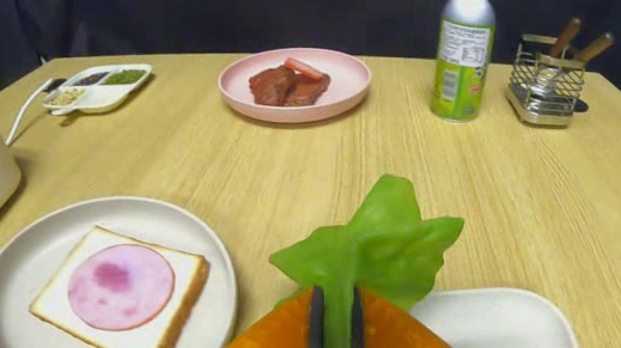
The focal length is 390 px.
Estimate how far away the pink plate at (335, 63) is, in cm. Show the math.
Real span: about 21.5 cm
Edges: (219, 85), (367, 85)
Span in pixels = 367 - 219 = 148 px
Distance from the camera = focal length * real span / span in pixels = 390 * 21.5 / 148 = 56.7 cm
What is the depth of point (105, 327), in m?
0.18
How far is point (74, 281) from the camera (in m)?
0.20
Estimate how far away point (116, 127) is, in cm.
46.7
